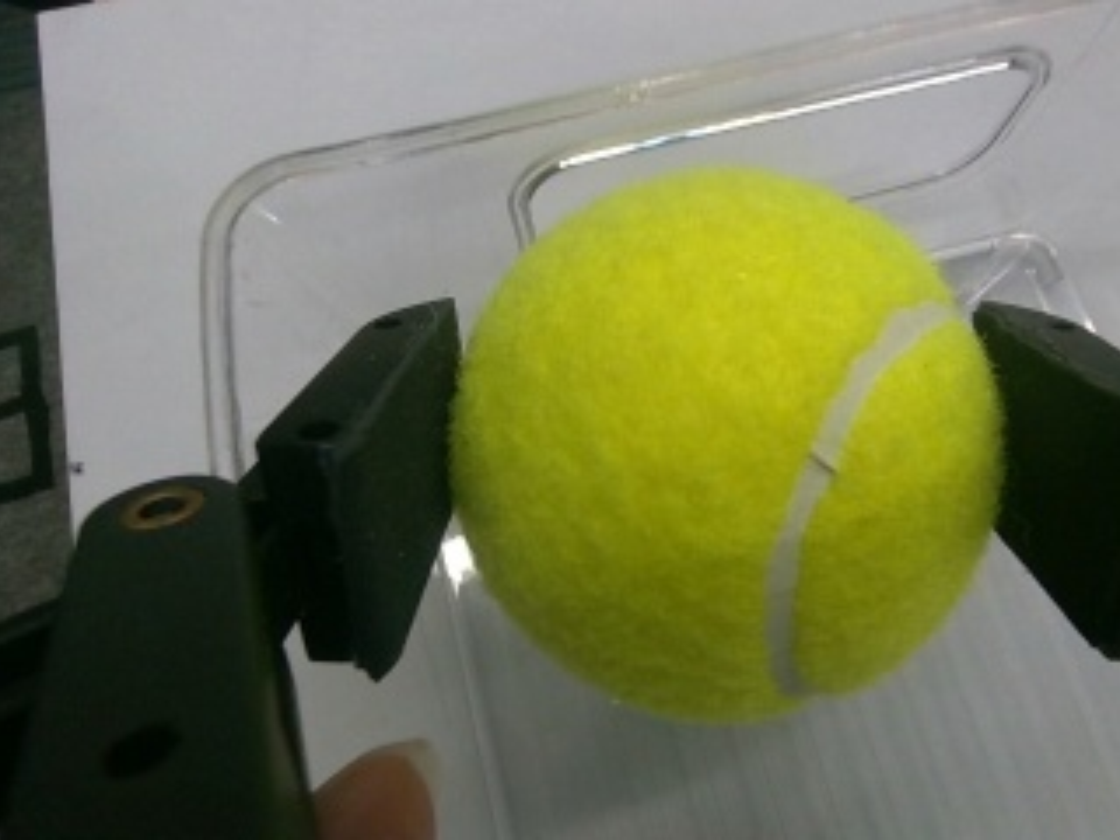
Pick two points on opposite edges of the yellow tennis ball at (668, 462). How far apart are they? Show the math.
True span ≈ 6.6 cm
Edges: (469, 529), (984, 357)
Span in the image = sqrt((984 - 469)^2 + (529 - 357)^2) = 543 px
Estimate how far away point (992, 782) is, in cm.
13.4
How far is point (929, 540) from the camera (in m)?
0.084
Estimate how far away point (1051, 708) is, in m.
0.138
